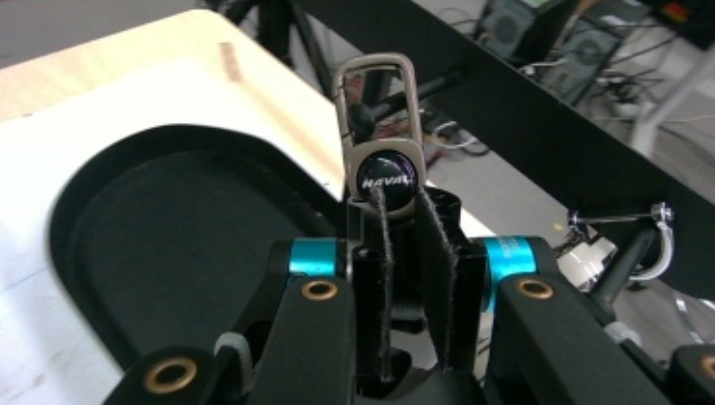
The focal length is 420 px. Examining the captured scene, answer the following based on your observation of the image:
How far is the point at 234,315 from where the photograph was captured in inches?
9.87

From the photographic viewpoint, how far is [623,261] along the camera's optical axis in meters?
0.10

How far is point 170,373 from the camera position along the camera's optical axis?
2.21 inches

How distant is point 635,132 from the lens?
1398mm

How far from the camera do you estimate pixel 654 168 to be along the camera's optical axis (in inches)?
3.86

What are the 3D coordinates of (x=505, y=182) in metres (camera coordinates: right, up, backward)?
(0.445, 0.061, -1.258)

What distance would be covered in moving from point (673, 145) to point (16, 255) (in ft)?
6.04

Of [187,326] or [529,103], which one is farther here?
[187,326]

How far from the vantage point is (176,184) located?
297mm

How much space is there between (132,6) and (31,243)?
1479 millimetres

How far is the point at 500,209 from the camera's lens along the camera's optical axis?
119.1 cm

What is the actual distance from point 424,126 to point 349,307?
1.29 metres

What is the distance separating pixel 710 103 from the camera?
5.579 ft

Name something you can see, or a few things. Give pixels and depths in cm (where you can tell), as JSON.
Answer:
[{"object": "black oval tray", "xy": [170, 228], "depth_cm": 27.6}, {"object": "keyring", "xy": [384, 137]}]

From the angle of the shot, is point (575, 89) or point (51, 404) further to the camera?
point (575, 89)

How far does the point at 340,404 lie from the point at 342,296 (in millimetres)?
22

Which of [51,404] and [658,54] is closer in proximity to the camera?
[51,404]

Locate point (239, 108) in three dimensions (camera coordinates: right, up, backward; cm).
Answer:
(-10.7, 8.5, -38.1)
